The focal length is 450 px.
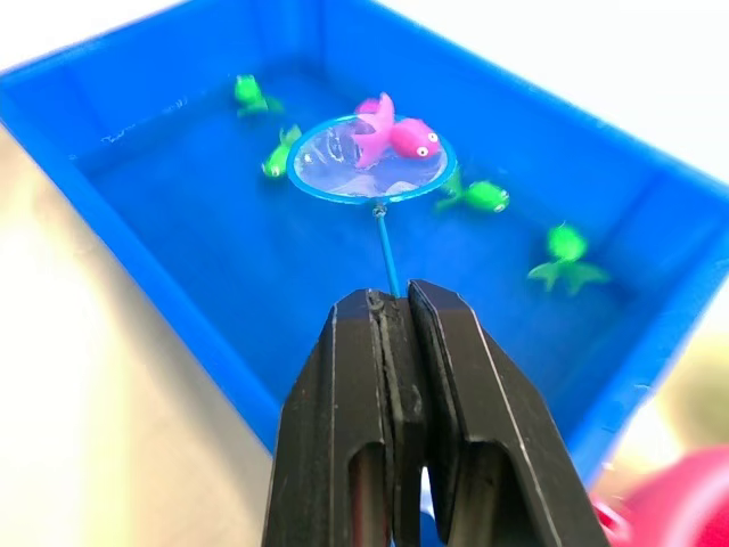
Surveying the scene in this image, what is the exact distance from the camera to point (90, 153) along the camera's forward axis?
26.6 cm

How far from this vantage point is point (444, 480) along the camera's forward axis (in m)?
0.061

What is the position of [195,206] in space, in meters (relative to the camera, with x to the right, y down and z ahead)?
(-0.095, -0.035, 0.249)

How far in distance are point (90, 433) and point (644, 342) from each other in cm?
22.8

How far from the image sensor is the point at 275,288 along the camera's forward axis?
0.725 feet

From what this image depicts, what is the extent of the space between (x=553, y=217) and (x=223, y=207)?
0.587 feet

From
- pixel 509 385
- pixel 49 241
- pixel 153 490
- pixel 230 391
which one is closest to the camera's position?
pixel 509 385

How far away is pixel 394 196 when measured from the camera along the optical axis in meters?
0.194

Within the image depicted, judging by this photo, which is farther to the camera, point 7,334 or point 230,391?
point 7,334

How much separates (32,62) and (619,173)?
295 millimetres

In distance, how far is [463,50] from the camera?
0.230 m

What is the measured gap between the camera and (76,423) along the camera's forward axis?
7.86 inches

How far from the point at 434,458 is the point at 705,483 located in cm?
11.5

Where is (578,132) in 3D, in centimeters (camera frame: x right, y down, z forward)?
(10.0, -6.5, 20.9)

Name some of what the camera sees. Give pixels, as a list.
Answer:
- net (370, 160)

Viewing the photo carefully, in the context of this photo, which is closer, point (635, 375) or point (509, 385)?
point (509, 385)

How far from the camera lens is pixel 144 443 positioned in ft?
0.638

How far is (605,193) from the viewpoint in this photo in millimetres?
212
